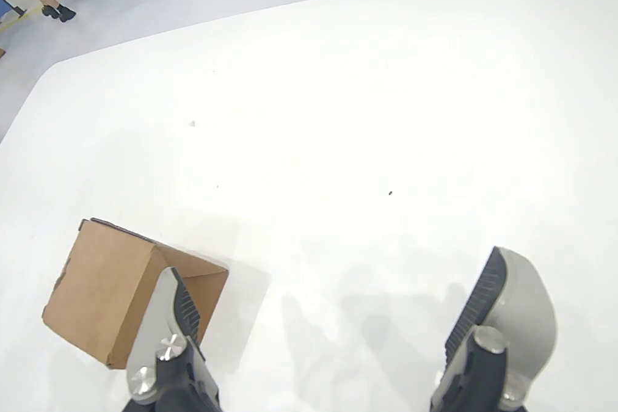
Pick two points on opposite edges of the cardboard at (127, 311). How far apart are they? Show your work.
Physical span ≈ 8.0 cm
Opposite edges: (106, 365), (156, 242)
Span in pixels = √((156 - 106)² + (365 - 242)²) = 133 px
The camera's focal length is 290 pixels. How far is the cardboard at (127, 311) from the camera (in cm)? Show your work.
Distance = focal length · physical span / span in pixels = 290 · 8.0 / 133 = 17.4 cm
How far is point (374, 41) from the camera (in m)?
0.29
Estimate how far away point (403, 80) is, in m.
0.27
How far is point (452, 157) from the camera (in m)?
0.23
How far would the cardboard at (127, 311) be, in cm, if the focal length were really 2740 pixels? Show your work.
Distance = focal length · physical span / span in pixels = 2740 · 8.0 / 133 = 164.8 cm
